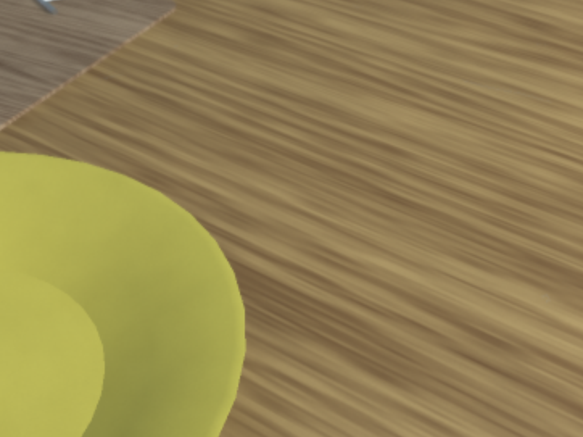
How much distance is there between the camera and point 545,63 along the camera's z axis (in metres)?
0.379

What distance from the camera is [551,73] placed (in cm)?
37.1

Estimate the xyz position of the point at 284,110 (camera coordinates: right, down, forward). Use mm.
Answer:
(-3, -45, 340)

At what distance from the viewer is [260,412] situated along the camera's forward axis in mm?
212

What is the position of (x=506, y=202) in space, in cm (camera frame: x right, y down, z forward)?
(7.9, -0.6, 28.9)

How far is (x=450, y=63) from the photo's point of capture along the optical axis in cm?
37.7

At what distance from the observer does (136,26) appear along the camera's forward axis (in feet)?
1.306

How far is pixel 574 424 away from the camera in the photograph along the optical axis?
0.681 feet

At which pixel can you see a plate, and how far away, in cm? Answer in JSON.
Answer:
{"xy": [28, 387], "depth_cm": 21.1}

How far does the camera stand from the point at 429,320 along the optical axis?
9.43 inches

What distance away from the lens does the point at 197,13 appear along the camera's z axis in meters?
0.416
